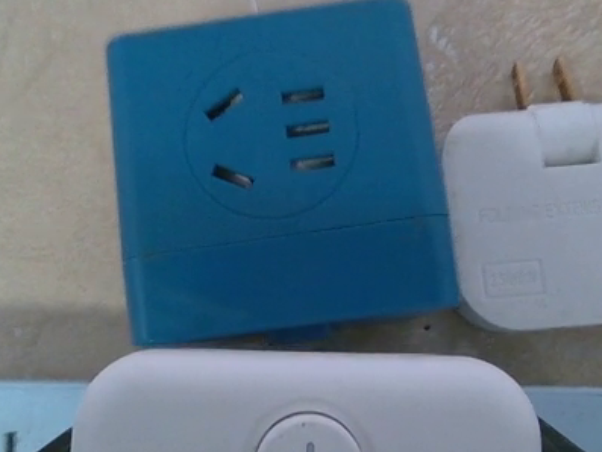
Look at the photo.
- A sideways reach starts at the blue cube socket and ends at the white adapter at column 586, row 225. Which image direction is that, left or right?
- Right
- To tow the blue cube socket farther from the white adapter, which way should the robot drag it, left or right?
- Left
